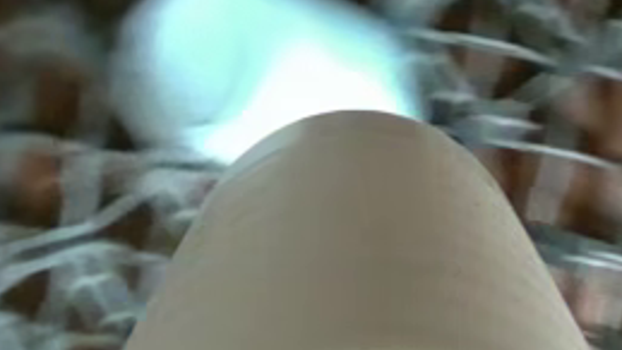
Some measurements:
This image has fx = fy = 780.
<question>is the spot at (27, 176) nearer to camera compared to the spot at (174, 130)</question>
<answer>no</answer>
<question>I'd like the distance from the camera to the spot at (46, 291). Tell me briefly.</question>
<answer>Maybe 0.331m.</answer>
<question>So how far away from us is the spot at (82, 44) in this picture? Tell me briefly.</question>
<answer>Roughly 0.330m from the viewpoint.</answer>
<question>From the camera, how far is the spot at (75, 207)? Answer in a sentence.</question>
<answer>I'd estimate 0.330m.</answer>
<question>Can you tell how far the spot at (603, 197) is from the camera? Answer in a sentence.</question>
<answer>It's 0.324m away.</answer>
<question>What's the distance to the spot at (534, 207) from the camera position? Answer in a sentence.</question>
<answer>It's roughly 0.322m from the lens.</answer>
